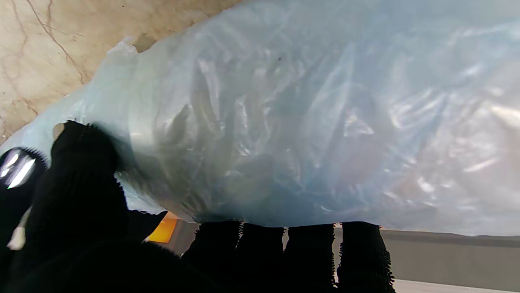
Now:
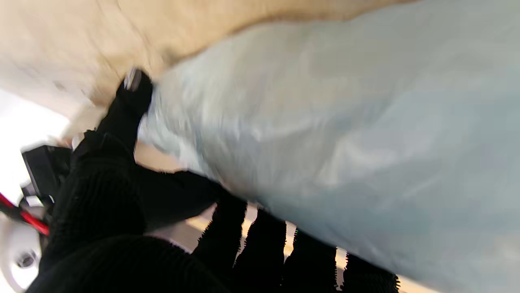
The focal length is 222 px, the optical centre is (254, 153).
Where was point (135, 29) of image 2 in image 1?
[70, 60]
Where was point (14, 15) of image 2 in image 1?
out of view
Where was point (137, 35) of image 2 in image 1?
[72, 67]
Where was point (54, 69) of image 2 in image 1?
out of view
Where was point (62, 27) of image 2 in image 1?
out of view
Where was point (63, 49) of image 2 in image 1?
out of view
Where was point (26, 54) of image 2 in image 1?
out of view
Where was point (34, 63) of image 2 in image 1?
out of view
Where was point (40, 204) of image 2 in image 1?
out of view
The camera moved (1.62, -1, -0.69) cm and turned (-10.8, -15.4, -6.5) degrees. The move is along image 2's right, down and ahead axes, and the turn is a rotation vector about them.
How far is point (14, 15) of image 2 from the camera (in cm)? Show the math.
In image 1: out of view, so can't triangulate
Depth by eye ≈ 20.7 cm
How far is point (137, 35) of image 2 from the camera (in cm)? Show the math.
In image 1: (72, 67)
Lens distortion: small
With the camera's turn undone = (72, 67) rotated by (10.8, 15.4, 6.5) degrees = (155, 17)
Parallax in x = 155 - 137 = 18 px
Pixels from centre = 155 - 254 = -99 px
Depth = (focal length * move right - pixels from centre * move ahead) / parallax = (222 * 1.62 - (-99) * (-0.69)) / 18 = (359.64 - 68.31) / 18 = 291.33 / 18 = 16.2 cm
